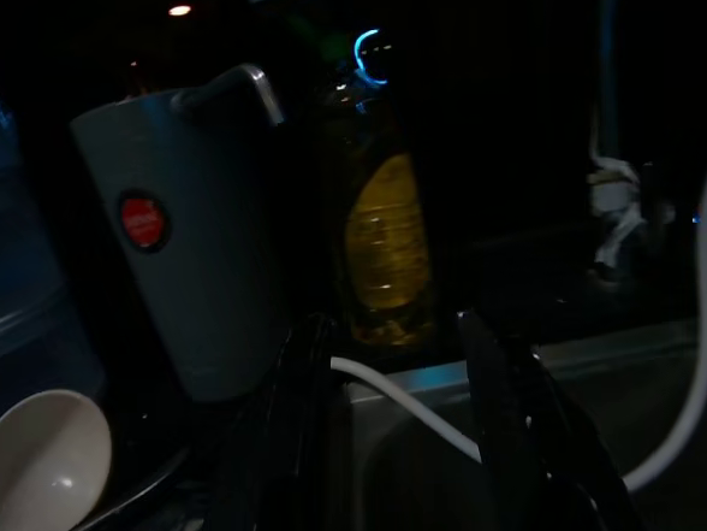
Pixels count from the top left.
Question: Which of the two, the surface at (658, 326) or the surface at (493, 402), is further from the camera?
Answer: The surface at (658, 326) is the farther one.

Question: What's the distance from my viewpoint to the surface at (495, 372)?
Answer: 86 millimetres or so.

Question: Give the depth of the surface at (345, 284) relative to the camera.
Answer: I'd estimate 435 millimetres.

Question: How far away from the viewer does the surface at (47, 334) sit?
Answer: Depth: 370 millimetres.

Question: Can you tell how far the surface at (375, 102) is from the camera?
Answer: About 373 millimetres from the camera.

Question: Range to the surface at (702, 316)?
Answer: The camera is 367 millimetres from the surface at (702, 316).

